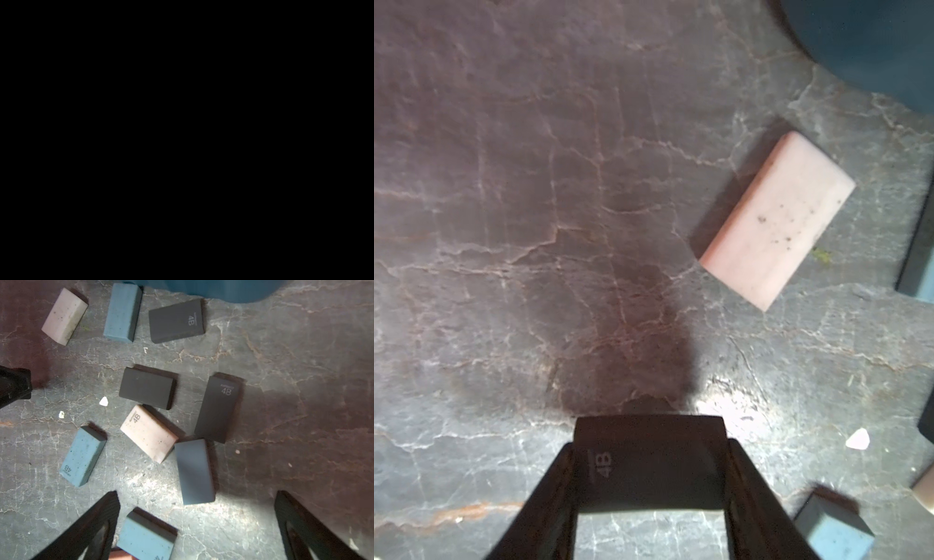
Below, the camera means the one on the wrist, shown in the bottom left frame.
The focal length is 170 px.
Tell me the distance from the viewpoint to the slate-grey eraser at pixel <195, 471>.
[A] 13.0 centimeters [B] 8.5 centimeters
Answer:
[A]
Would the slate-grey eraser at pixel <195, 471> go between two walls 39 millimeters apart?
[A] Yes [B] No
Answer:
[A]
